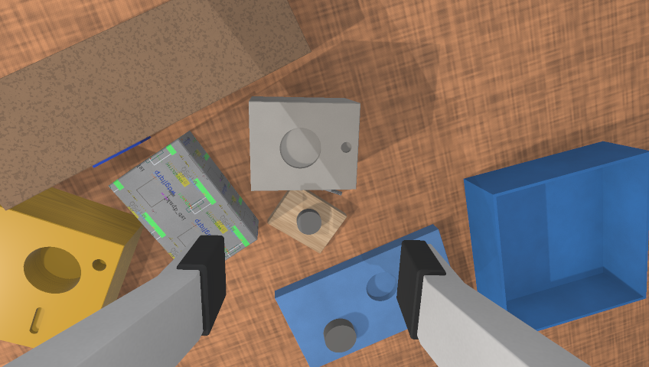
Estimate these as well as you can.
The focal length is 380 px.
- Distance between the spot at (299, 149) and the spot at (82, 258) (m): 0.194
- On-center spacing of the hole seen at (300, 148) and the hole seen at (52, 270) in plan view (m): 0.221
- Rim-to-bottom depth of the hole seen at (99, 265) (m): 0.012
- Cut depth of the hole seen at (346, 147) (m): 0.004
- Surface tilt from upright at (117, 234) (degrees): 0
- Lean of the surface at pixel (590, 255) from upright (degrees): 90
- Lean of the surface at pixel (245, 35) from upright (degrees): 79
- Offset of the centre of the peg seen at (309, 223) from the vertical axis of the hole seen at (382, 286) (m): 0.110
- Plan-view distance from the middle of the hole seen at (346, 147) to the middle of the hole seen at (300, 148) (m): 0.037
